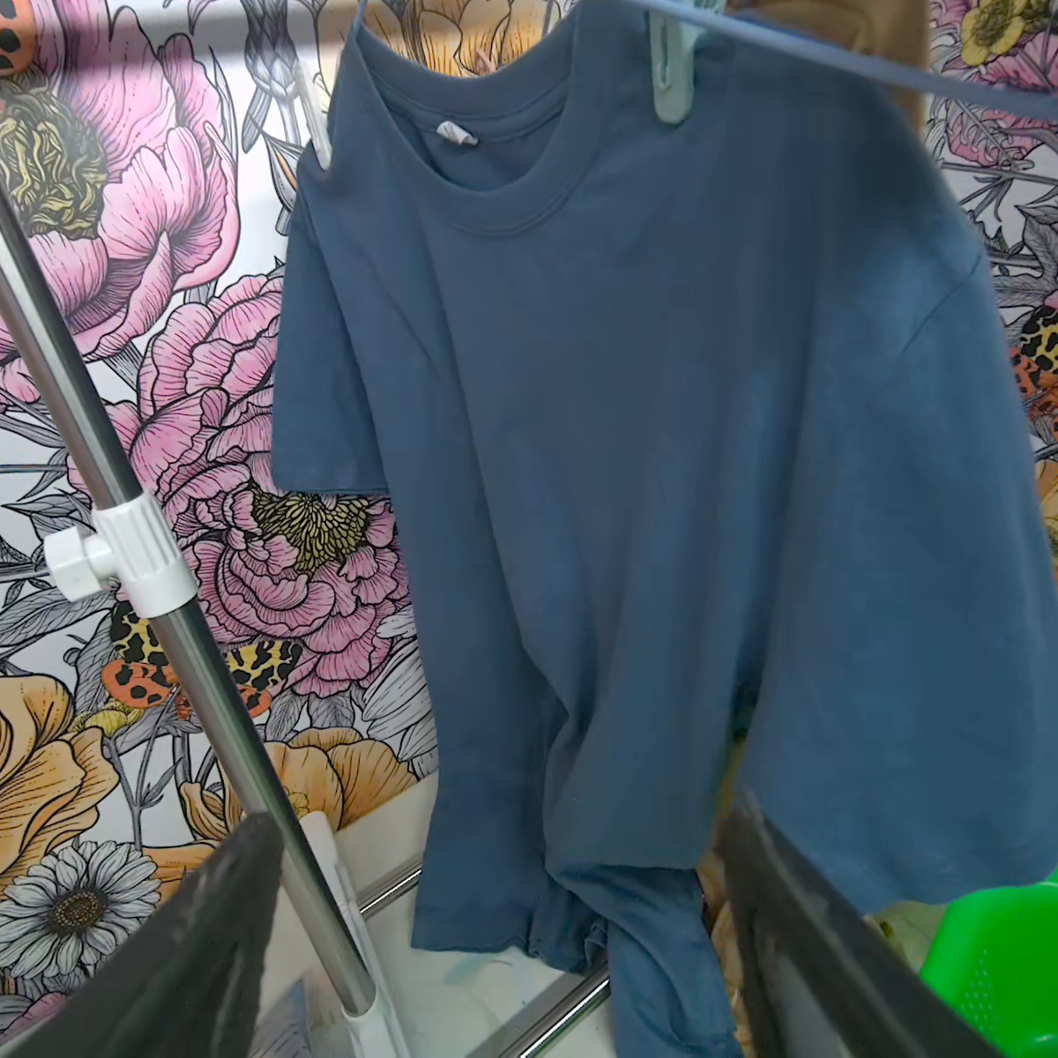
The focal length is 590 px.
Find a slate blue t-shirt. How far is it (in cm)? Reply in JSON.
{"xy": [647, 343], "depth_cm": 29.9}
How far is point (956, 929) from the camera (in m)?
0.331
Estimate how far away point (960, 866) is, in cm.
21.7
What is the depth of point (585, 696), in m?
0.391
